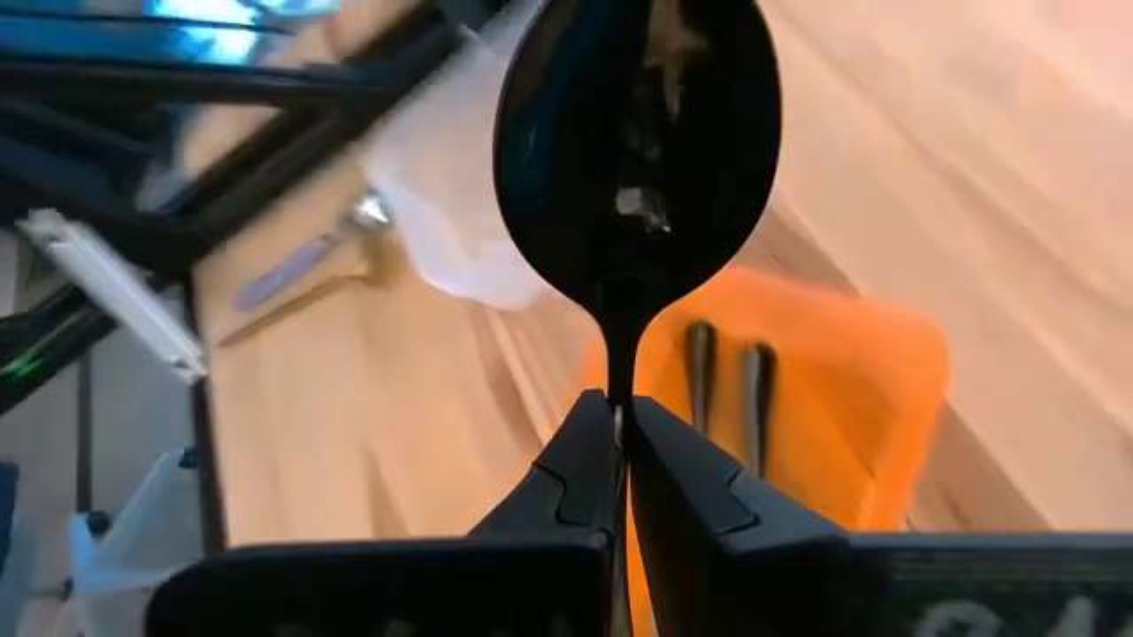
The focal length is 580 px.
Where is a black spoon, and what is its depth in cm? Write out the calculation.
Pixel: (639, 121)
Opposite edges: (501, 207), (763, 207)
Span in the image = 763 - 501 = 262 px
Real span ~ 4.2 cm
Depth = focal length * real span / span in the image = 580 * 4.2 / 262 = 9.3 cm
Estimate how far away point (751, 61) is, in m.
0.087
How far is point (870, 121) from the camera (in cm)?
29.4
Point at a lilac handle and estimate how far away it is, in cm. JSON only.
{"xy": [301, 262], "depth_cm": 42.7}
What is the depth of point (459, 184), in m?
0.384
